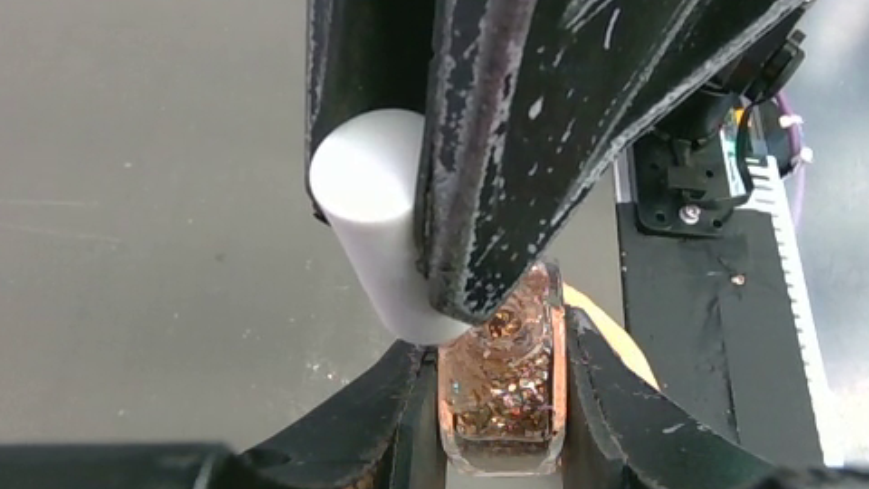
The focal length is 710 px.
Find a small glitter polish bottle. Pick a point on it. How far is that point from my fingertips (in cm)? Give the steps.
Where the fingertips would meet: at (504, 326), depth ≈ 14.9 cm
Small glitter polish bottle: at (504, 370), depth ≈ 11.2 cm
Ahead = object depth − fingertip depth = 11.2 − 14.9 = -3.7 cm
Right of the fingertips ≈ 0.0 cm
Down from the fingertips ≈ 0.2 cm
Total distance = √(ahead² + right² + down²) = √((-3.7)² + 0.0² + 0.2²) = 3.7 cm
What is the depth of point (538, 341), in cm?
11.4
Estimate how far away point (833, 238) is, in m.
0.497
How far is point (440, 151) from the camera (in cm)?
6.6
